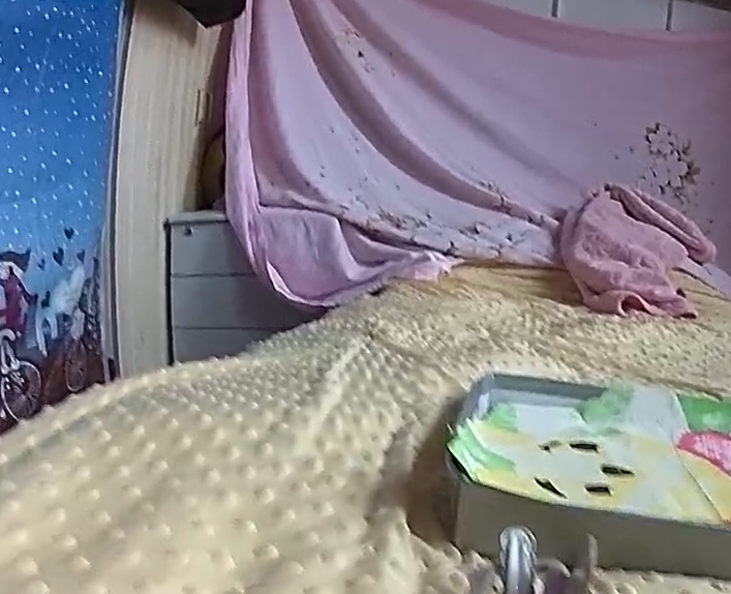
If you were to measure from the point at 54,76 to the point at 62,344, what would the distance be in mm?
453

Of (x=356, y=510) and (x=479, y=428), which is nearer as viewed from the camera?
(x=356, y=510)

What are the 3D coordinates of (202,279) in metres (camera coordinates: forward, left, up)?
(1.496, 0.387, 0.056)

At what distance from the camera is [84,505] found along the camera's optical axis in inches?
10.12

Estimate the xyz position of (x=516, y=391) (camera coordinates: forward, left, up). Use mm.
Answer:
(501, -122, -75)

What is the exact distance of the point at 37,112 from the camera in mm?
911

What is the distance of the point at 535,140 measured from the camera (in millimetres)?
1666

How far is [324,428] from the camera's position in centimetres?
39.5

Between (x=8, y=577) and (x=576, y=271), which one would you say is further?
(x=576, y=271)

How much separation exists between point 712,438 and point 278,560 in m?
0.370

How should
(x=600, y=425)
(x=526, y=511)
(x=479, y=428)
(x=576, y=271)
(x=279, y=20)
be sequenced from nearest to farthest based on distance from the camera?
(x=526, y=511) < (x=479, y=428) < (x=600, y=425) < (x=576, y=271) < (x=279, y=20)

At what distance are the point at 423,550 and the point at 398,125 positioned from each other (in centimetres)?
143.6

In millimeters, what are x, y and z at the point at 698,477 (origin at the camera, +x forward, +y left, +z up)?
(382, -228, -116)

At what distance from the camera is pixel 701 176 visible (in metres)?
1.612

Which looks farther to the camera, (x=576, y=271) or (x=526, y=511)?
(x=576, y=271)

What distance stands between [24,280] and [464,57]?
4.197 ft

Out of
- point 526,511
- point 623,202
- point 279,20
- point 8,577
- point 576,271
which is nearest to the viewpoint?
point 8,577

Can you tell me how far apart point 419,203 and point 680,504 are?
1.211 m

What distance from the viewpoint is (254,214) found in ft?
4.788

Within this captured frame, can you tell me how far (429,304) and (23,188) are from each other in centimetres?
68.6

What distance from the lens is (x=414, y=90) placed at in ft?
5.529

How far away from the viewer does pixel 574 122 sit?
1672 millimetres

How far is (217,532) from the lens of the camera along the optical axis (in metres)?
0.261
